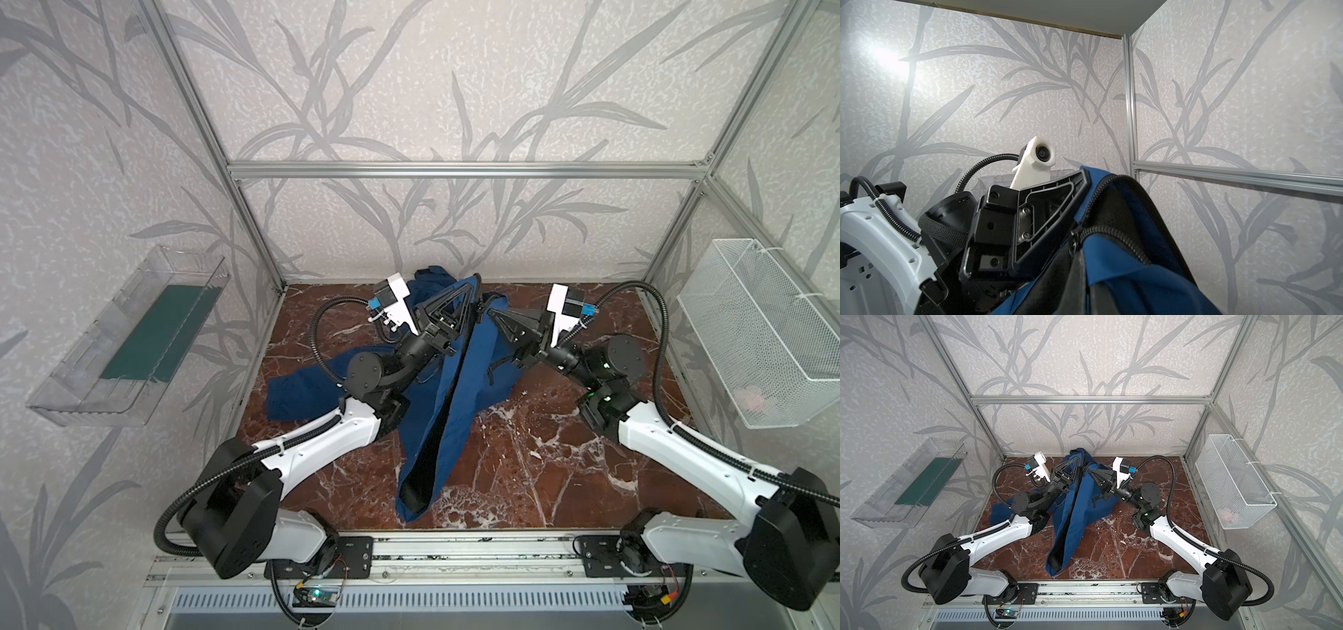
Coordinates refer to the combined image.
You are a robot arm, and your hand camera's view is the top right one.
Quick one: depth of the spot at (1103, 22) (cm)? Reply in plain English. Along the camera's viewing axis, the spot at (1103, 22) is 71.8 cm out.
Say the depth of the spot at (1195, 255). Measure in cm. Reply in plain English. From where the picture was taken, the spot at (1195, 255) is about 60.9 cm away.
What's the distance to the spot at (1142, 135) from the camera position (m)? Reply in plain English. The camera is separated from the spot at (1142, 135) by 0.799 m.
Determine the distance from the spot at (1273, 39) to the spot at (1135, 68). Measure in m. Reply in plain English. The spot at (1273, 39) and the spot at (1135, 68) are 0.475 m apart.
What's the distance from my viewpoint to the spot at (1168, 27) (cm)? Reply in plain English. Seen from the camera, the spot at (1168, 27) lies at a depth of 62.7 cm.
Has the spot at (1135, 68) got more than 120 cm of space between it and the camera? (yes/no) No
